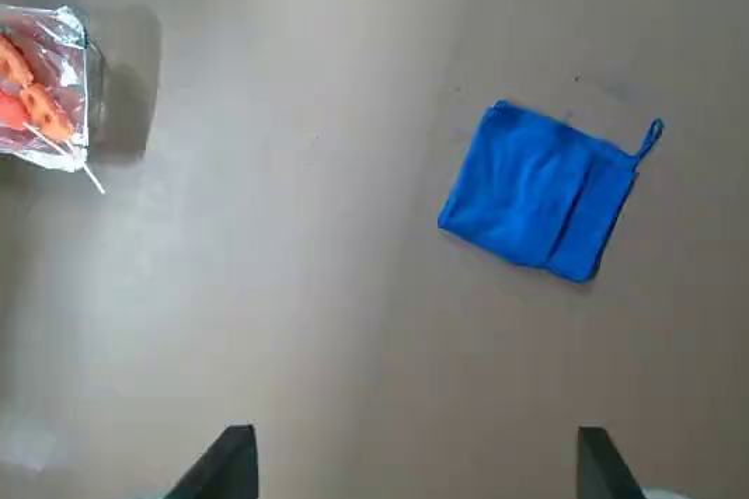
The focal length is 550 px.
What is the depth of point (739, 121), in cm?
55.6
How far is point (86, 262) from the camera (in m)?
0.600
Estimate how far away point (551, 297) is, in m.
0.591
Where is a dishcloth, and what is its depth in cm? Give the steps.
Location: (540, 191)
Opposite edges: (471, 138), (621, 208)
Size in the image = √((621 − 471)² + (208 − 138)²) = 166 px
Actual size ≈ 17.3 cm
Distance from the camera = focal length × actual size / size in the image = 550 × 17.3 / 166 = 57.3 cm
